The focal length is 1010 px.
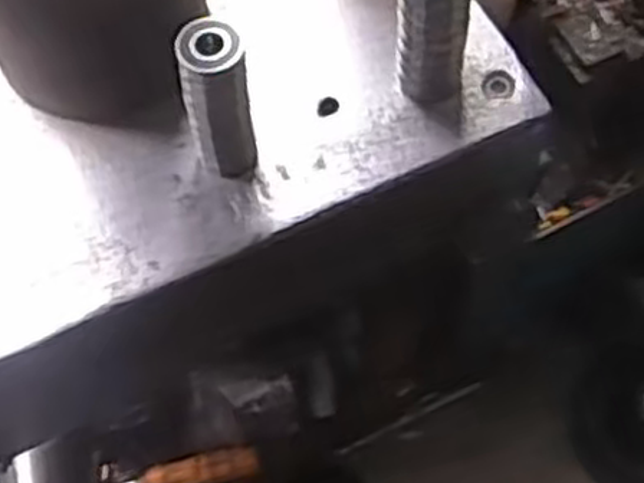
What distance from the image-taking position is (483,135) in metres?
0.595

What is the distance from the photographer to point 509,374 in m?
0.958

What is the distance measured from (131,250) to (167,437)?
0.406 metres

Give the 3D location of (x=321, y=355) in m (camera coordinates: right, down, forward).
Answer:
(0.000, 0.105, 0.945)

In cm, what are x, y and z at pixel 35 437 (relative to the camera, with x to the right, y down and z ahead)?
(-18.6, 12.7, 67.3)

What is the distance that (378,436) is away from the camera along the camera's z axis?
95.2 cm

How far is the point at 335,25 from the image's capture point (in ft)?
2.099

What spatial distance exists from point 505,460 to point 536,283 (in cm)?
16.7

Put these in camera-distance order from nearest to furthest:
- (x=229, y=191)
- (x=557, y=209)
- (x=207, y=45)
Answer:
(x=207, y=45)
(x=229, y=191)
(x=557, y=209)

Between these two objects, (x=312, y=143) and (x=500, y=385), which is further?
(x=500, y=385)

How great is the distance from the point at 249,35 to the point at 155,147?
9.7 cm

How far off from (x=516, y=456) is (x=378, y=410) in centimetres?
13.5

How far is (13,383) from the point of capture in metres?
0.647

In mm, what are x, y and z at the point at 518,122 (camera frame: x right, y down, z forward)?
(117, -71, 600)

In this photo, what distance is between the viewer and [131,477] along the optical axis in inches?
36.98

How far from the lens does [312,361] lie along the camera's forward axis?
3.100 feet

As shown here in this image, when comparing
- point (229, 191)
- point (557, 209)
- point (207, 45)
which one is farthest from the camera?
point (557, 209)

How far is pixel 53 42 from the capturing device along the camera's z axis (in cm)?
55.0

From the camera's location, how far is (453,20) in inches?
21.81

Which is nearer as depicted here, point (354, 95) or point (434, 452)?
point (354, 95)

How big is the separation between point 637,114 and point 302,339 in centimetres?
36.2

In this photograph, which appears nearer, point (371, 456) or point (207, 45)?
point (207, 45)

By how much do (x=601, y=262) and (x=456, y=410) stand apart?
0.636 feet
